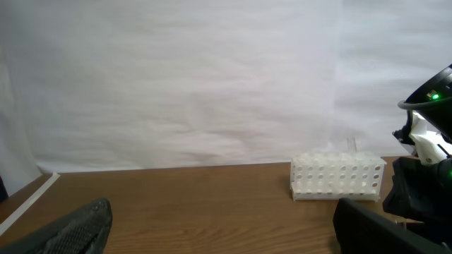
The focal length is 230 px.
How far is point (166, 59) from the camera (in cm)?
60.9
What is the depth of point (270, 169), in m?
0.647
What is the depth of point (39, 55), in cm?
61.8
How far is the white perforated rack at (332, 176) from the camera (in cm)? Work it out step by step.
Physical size ≈ 18.7 cm
Opposite edges: (290, 176), (381, 176)
Apparent size = 381 − 290 = 91 px
Depth = focal length × physical size / apparent size = 230 × 18.7 / 91 = 47.3 cm
